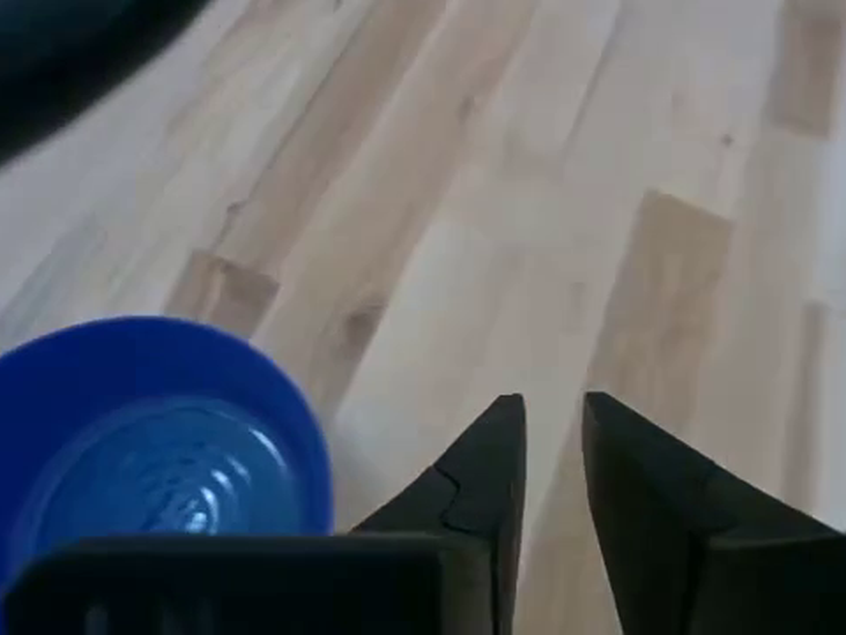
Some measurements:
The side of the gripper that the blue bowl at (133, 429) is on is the left.
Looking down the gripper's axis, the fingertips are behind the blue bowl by 8.3 cm.
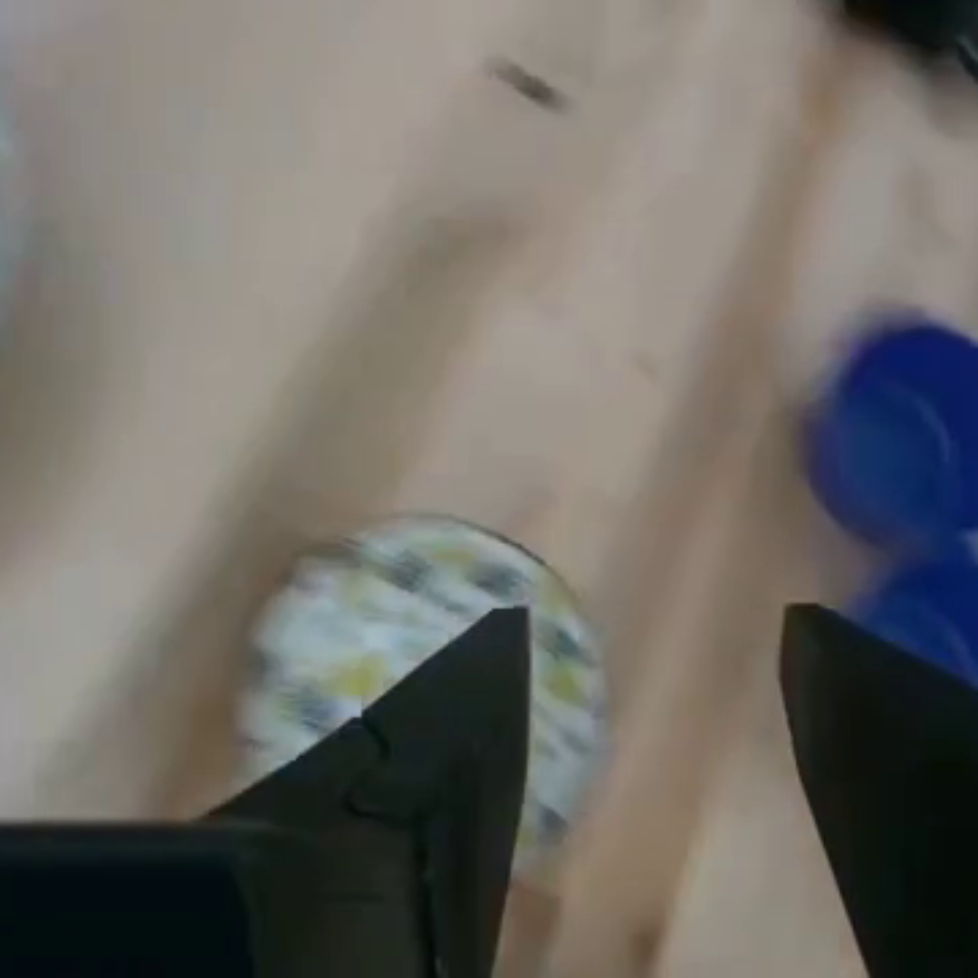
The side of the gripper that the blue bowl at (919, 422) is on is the right.
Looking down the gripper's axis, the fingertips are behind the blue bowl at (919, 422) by 36.3 cm.
